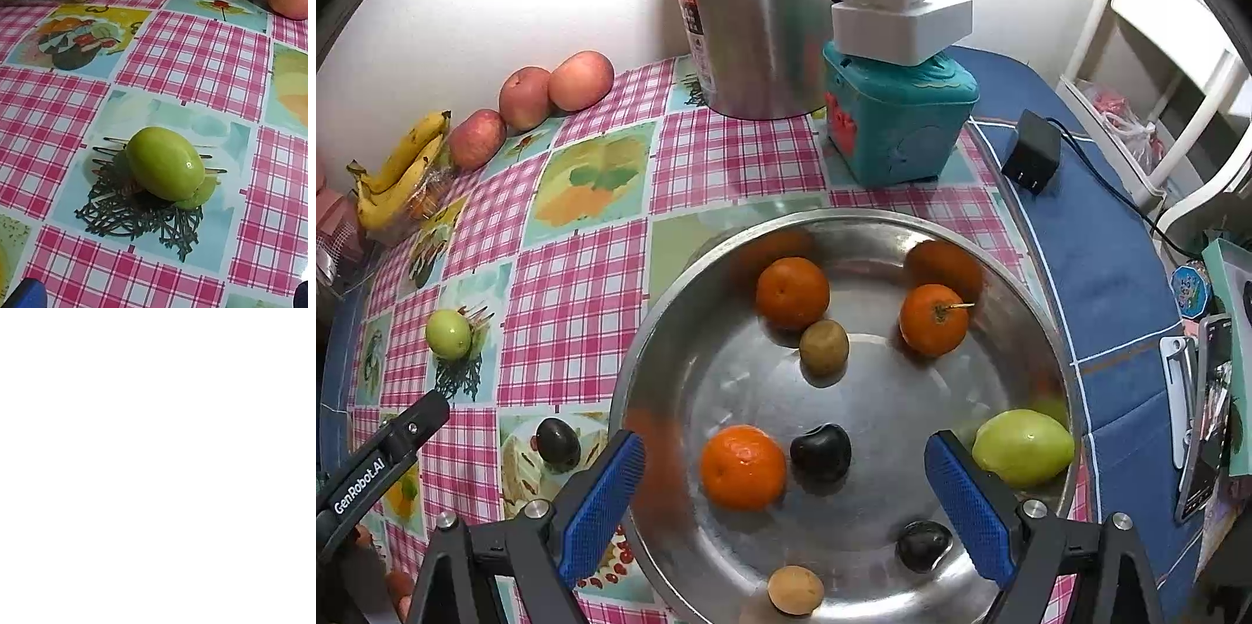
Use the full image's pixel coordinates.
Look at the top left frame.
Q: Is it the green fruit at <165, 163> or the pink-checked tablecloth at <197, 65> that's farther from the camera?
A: The pink-checked tablecloth.
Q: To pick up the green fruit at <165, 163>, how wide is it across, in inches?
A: 2.0 inches.
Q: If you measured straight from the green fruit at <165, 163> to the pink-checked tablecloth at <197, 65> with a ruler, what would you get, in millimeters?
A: 123 millimeters.
